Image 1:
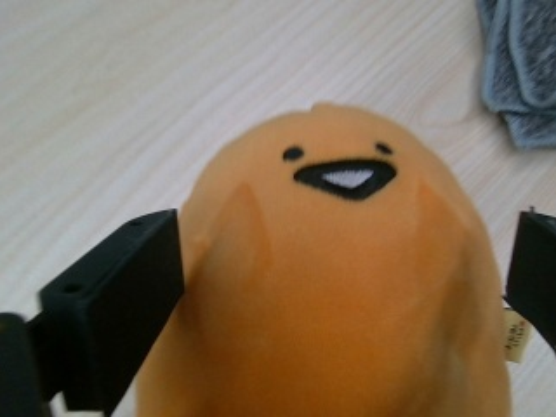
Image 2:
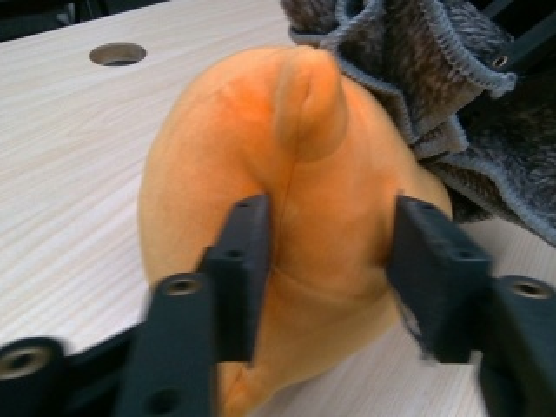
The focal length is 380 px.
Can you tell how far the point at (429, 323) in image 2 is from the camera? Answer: Maybe 8.1 cm.
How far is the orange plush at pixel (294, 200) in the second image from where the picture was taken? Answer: It's about 10.3 cm away.
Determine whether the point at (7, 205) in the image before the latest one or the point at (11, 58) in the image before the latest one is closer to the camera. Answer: The closer one is the point at (7, 205) in the image before the latest one.
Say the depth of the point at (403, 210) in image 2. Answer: Roughly 9.7 cm.
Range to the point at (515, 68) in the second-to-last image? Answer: It's 20.5 cm away.
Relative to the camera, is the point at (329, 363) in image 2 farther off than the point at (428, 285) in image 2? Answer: yep
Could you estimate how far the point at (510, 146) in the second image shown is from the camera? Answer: That's 13.6 cm.
